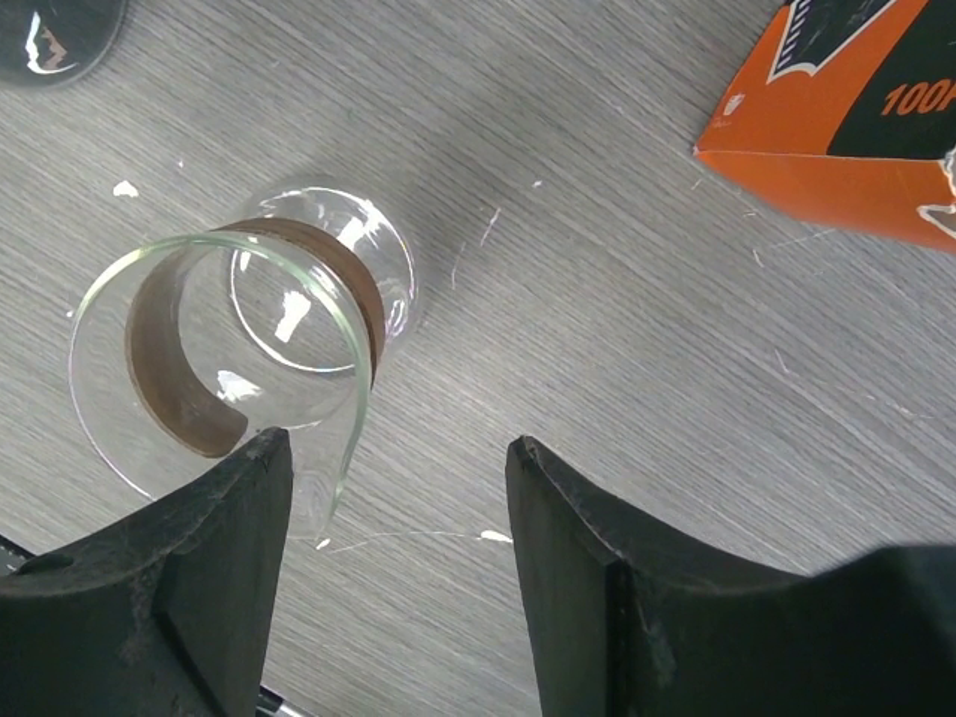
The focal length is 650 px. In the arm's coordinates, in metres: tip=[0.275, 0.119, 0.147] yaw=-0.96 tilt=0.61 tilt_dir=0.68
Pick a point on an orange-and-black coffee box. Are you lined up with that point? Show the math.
Orange-and-black coffee box: at (882, 120)
Where the gripper would land if it went straight down: (419, 324)
Offset right in the picture ≈ 0.112 m
Offset up in the picture ≈ 0.073 m
Picture right, in the arm's axes = (cos(yaw), sin(yaw)) = (cos(-0.96), sin(-0.96)) = (0.574, -0.819)
Picture up, in the arm's axes = (-sin(yaw), cos(yaw)) = (0.819, 0.574)
Move = offset right × picture right + offset up × picture up = 0.112 × (0.574, -0.819) + 0.073 × (0.819, 0.574) = (0.124, -0.050) m
Target = tip + move = (0.275, 0.119) + (0.124, -0.050) = (0.399, 0.069) m
Distance to move = √(0.124² + (-0.050)²) = 0.134 m
Lined up (within 0.02 m)? 0.134 ≥ 0.02, so no
